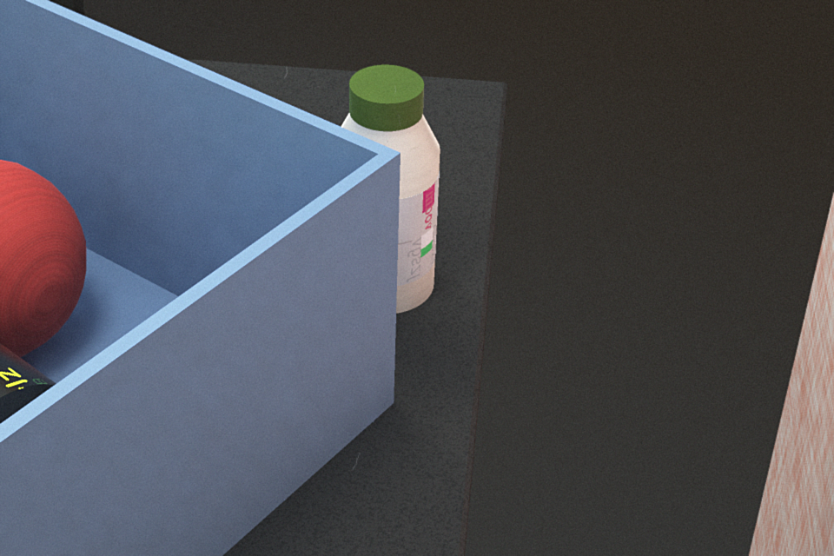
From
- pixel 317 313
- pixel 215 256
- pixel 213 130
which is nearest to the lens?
pixel 317 313

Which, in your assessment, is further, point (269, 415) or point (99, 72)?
point (99, 72)

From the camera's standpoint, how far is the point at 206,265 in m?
0.653

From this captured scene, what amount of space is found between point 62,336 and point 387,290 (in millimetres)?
151

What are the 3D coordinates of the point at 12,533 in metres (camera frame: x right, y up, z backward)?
(-0.118, -0.074, -0.459)

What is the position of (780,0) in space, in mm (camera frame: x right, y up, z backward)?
(556, 424, -2409)

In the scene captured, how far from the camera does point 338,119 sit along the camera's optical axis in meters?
0.797

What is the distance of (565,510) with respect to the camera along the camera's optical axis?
1.553m

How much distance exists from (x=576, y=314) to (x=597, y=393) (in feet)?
0.439

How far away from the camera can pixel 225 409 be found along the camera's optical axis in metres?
0.529

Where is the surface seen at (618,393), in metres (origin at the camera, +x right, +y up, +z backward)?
(0.216, -0.124, -1.691)

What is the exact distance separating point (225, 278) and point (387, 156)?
0.286 feet

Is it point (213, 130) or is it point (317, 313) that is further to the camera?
point (213, 130)

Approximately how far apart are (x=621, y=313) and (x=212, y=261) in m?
1.193

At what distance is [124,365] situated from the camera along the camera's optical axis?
47.2 cm

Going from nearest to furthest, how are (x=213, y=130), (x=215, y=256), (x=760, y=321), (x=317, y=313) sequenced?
(x=317, y=313), (x=213, y=130), (x=215, y=256), (x=760, y=321)

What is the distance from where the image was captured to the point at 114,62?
2.044 ft

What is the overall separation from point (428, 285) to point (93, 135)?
155 mm

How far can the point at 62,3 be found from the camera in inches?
78.67

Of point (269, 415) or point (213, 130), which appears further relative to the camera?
point (213, 130)

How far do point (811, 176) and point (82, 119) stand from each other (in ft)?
4.992

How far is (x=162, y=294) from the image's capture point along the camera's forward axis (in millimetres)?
678

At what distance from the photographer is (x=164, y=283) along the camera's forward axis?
0.678 meters
